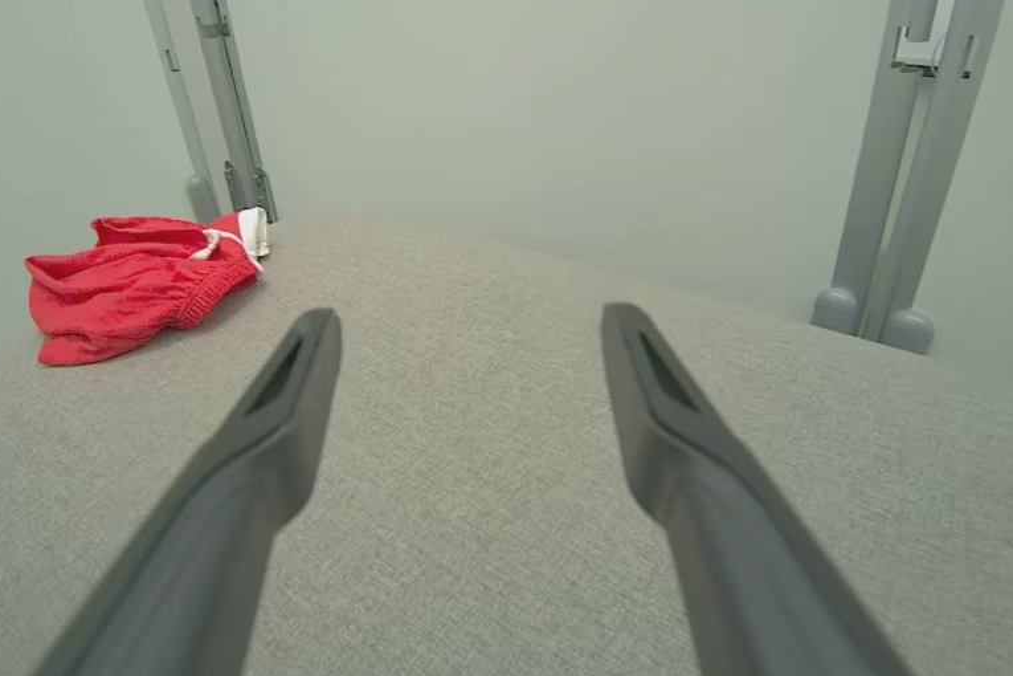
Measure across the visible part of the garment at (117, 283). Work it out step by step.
Physical size: about 16.9 cm
Opposite edges: (32, 317), (243, 235)
Apparent size = sqrt((243 - 32)^2 + (317 - 235)^2) = 226 px
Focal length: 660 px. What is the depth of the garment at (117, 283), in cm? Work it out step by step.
Depth = focal length * physical size / apparent size = 660 * 16.9 / 226 = 49.4 cm
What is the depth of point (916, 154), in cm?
58.9
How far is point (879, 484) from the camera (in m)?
0.29
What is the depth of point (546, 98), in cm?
81.3
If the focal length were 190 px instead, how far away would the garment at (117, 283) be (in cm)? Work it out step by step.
Depth = focal length * physical size / apparent size = 190 * 16.9 / 226 = 14.2 cm
